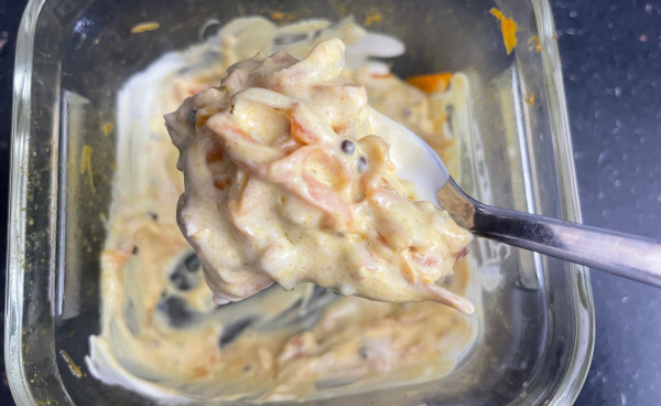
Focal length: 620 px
Need depth of the spot at column 105, row 198 from the camera.
18.5 centimeters
Is the distance from the camera to the spot at column 519, row 222 greater than the distance to the shredded carrot at column 87, row 167? (yes/no)
no
Distance between the shredded carrot at column 87, row 167 and the spot at column 114, row 307 please
4.1 centimeters
Where along the depth axis is the spot at column 394, row 96, counting from the camera?
18.9 centimeters
